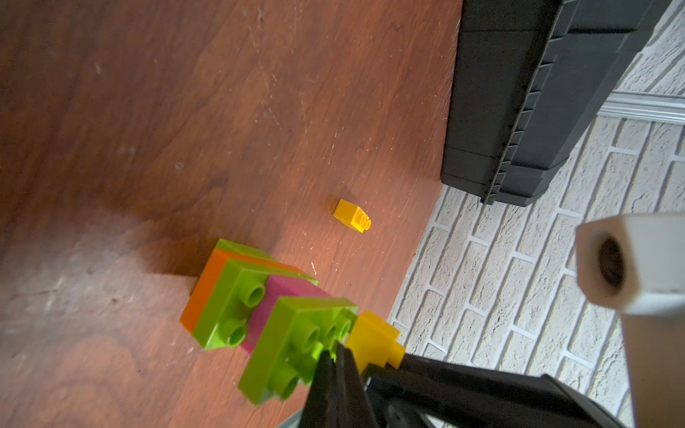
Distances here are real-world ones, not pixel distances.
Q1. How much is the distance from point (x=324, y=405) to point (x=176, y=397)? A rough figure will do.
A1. about 0.12 metres

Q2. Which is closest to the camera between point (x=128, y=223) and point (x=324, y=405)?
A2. point (x=324, y=405)

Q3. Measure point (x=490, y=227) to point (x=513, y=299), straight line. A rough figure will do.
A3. about 0.17 metres

